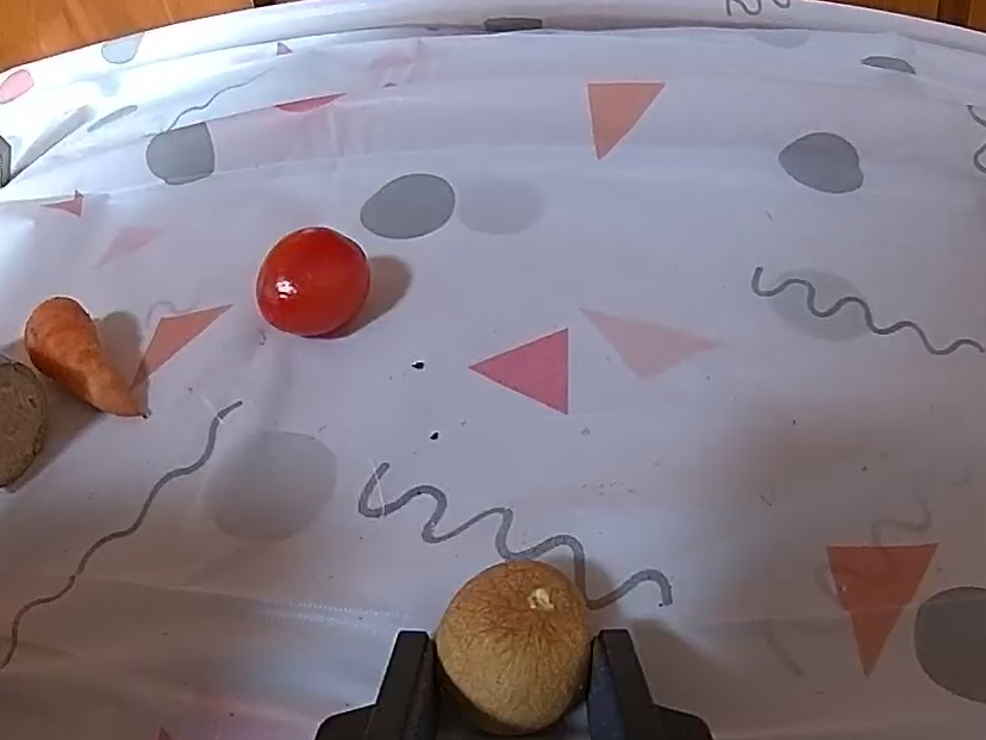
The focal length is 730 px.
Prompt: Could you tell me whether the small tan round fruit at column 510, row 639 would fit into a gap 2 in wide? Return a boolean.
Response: true

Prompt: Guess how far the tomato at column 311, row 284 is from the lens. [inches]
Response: ~6.9 in

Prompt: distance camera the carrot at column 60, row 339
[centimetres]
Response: ~17.0 cm

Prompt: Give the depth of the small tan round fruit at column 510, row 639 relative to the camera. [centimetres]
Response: ~10.9 cm

